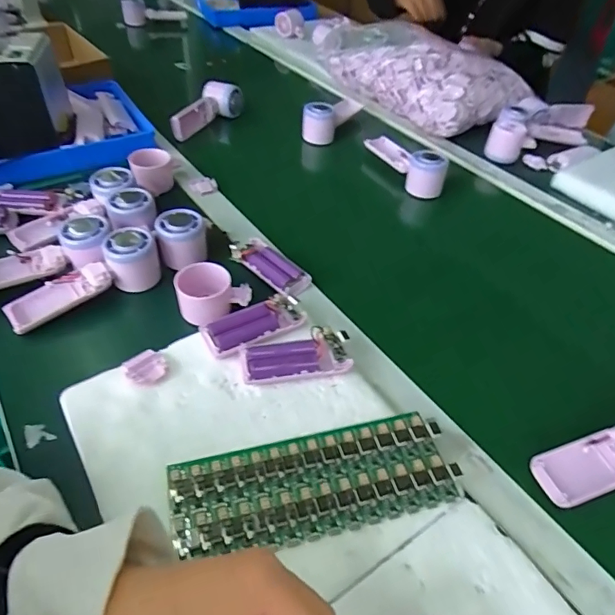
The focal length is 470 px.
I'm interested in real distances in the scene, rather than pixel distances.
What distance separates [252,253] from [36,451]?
300mm

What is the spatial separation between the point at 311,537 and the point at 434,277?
24.90 inches

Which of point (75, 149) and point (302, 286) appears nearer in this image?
point (302, 286)

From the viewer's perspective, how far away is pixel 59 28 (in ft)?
2.790

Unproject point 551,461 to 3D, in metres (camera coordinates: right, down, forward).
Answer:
(0.207, 0.130, 0.396)

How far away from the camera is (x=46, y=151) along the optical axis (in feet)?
2.137

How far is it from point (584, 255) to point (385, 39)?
56.7cm

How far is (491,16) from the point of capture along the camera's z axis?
122.2 cm

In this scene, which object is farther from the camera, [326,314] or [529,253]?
[529,253]

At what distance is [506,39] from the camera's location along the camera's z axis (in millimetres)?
1282

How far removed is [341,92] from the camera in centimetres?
103.4

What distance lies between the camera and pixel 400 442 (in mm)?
397

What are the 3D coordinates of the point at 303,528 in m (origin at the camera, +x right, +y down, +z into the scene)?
(-0.003, 0.164, 0.346)

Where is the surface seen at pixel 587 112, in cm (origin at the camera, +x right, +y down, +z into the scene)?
(54.2, -37.7, 90.7)

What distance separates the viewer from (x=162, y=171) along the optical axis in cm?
65.2

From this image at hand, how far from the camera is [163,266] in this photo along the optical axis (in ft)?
1.868

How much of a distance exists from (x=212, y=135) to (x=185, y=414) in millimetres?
606

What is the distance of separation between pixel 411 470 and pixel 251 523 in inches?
5.20

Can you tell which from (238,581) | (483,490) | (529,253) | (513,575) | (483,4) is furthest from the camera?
(483,4)

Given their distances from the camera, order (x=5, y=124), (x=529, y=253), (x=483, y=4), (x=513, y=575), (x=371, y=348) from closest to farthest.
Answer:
(x=513, y=575) < (x=371, y=348) < (x=5, y=124) < (x=529, y=253) < (x=483, y=4)

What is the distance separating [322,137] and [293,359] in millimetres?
536

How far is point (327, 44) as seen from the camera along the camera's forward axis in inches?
41.04

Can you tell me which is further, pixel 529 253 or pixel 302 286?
pixel 529 253
